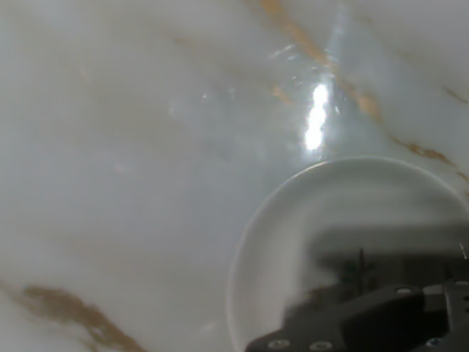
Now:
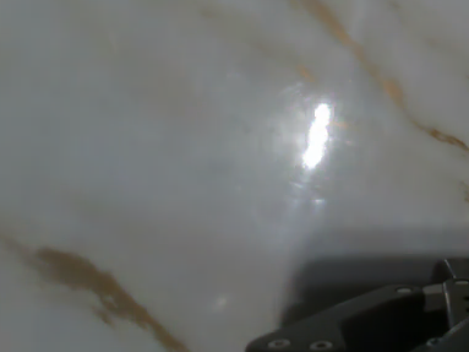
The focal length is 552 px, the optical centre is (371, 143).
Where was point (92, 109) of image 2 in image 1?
[68, 144]
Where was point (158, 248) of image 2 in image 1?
[143, 278]
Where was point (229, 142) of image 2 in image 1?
[208, 169]
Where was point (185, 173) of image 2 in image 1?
[165, 202]
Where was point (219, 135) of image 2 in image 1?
[197, 162]
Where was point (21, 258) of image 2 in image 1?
[8, 295]
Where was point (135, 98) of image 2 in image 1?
[110, 130]
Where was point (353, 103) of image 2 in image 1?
[330, 122]
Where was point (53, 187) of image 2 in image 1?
[34, 223]
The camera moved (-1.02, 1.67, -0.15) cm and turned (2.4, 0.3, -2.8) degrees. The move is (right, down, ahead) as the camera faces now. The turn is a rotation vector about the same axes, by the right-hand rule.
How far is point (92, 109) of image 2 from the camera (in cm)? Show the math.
Same point in image 1: (68, 144)
Lens distortion: small
Corrected for the turn = (68, 144) rotated by (-2.4, -0.3, 2.8) degrees = (64, 152)
Shift in y = 152 − 109 = 43 px
Pixels from centre = 152 − 143 = 9 px
Depth = (focal length × move down − pixels from centre × move ahead) ÷ shift = (552 × 1.67 − 9 × (-0.15)) ÷ 43 = (921.84 − (-1.35)) ÷ 43 = 923.19 ÷ 43 = 21.5 cm
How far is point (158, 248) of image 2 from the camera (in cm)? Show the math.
Same point in image 1: (143, 278)
Lens distortion: small
Corrected for the turn = (143, 278) rotated by (-2.4, -0.3, 2.8) degrees = (130, 292)
Shift in y = 292 − 248 = 44 px
Pixels from centre = 292 − 143 = 149 px
Depth = (focal length × move down − pixels from centre × move ahead) ÷ shift = (552 × 1.67 − 149 × (-0.15)) ÷ 44 = (921.84 − (-22.35)) ÷ 44 = 944.19 ÷ 44 = 21.5 cm
